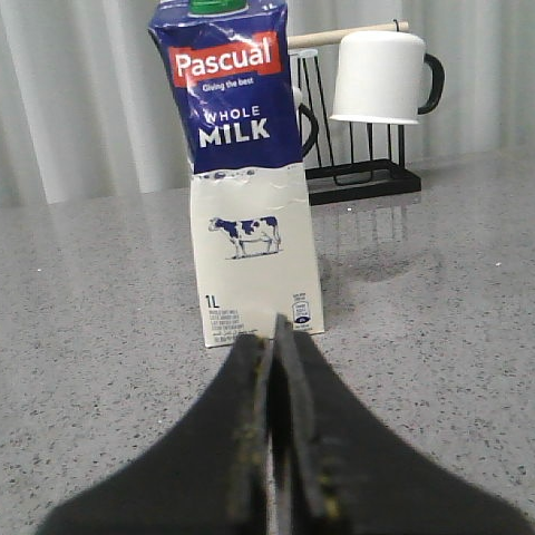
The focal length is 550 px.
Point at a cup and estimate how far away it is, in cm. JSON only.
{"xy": [379, 69], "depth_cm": 54.2}
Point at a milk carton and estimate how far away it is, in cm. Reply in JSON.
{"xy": [221, 47], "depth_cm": 27.5}
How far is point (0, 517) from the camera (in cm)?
22.8
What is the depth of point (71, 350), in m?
0.357
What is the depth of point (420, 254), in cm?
44.3
